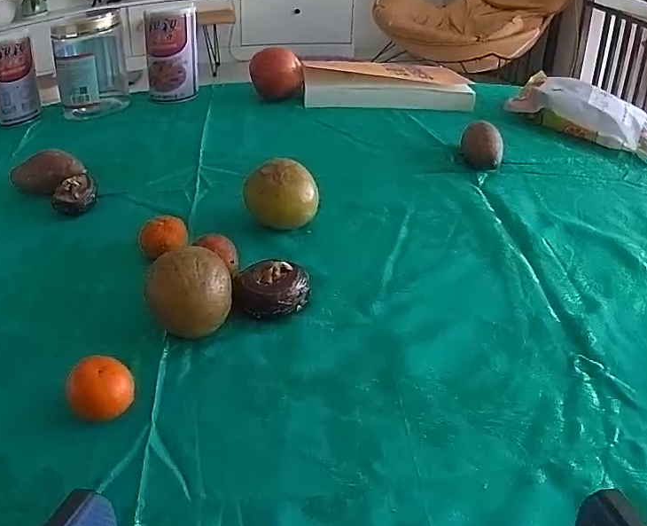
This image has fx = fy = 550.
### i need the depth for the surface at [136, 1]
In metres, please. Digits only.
2.586

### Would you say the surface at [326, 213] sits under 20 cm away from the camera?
No.

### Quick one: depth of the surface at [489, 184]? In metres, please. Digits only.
0.472

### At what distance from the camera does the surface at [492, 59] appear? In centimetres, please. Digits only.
190.7

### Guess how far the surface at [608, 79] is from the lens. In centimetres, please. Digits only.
211.6

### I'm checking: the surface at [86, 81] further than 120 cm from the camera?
No.

